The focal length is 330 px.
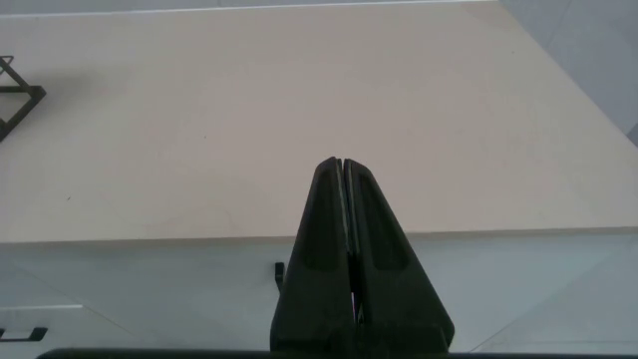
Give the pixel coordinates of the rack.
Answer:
[14,94]

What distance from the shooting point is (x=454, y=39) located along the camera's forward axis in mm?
610

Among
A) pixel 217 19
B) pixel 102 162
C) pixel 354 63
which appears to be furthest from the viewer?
pixel 217 19

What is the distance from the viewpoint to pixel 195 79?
550mm

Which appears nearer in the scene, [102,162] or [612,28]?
[102,162]

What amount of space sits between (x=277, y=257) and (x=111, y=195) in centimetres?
21.8

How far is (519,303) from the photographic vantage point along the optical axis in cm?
52.1

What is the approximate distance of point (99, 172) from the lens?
1.387 ft

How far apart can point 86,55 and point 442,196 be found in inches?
26.62

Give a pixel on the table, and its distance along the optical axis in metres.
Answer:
(330, 90), 0.521 metres

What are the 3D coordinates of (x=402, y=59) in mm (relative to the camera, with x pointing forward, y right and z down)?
(572, 148, -208)

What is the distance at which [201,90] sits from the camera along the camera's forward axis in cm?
53.0

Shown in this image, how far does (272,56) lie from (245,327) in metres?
0.554

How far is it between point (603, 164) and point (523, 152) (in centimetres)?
9.0

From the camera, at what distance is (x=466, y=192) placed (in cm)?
38.5

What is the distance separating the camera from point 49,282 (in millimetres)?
456

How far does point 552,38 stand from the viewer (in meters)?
0.787

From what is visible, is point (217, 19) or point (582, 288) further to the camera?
point (217, 19)

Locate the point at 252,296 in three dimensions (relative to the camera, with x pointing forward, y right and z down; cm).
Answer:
(53.6, -10.7, 19.5)
